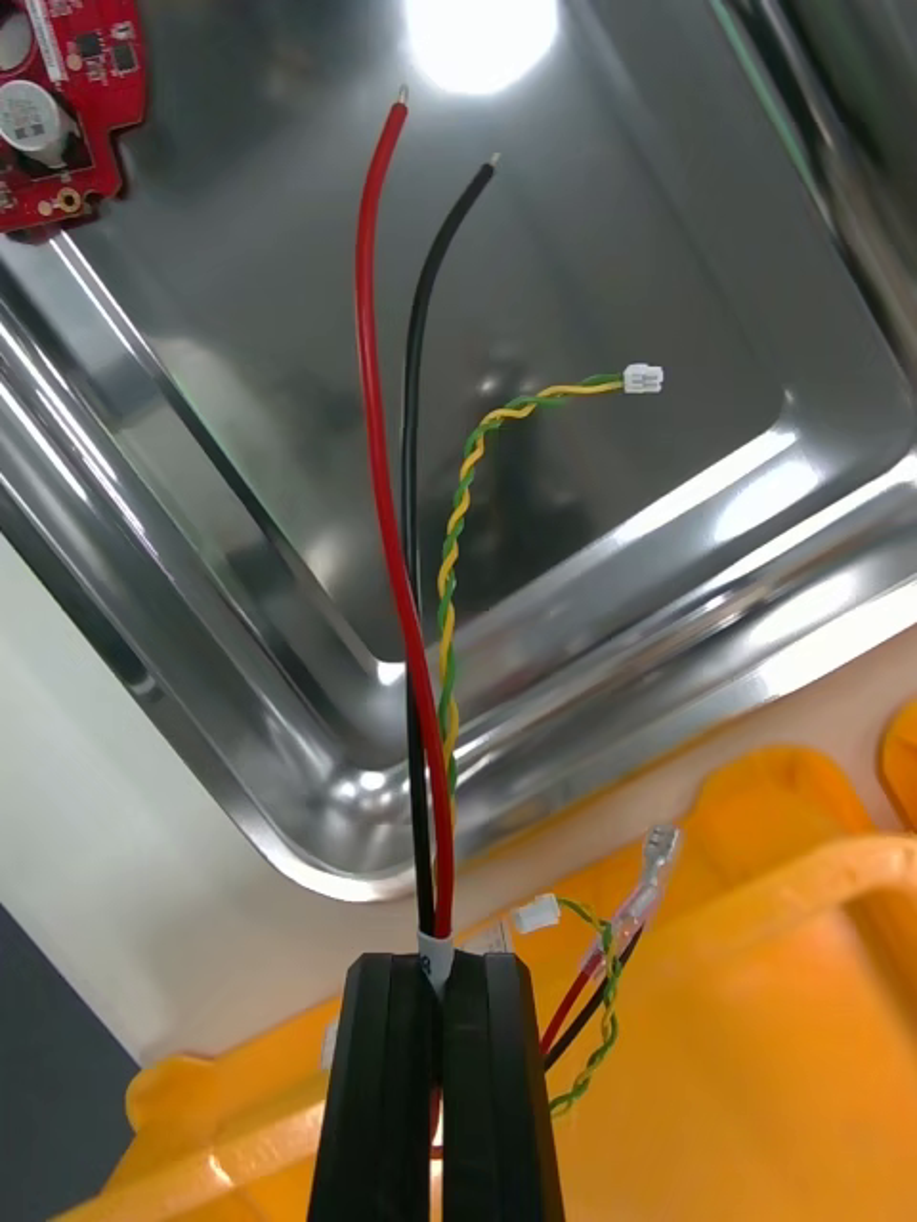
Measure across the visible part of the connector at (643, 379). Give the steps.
True span ≈ 1.1 cm
Edges: (623, 379), (663, 379)
Span in the image = 663 − 623 = 40 px
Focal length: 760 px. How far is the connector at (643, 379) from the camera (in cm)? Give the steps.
Distance = focal length × true span / span in the image = 760 × 1.1 / 40 = 20.9 cm
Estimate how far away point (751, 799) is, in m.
0.228
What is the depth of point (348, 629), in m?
0.238
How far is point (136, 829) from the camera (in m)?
0.265
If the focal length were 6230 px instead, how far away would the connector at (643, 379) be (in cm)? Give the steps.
Distance = focal length × true span / span in the image = 6230 × 1.1 / 40 = 171.3 cm
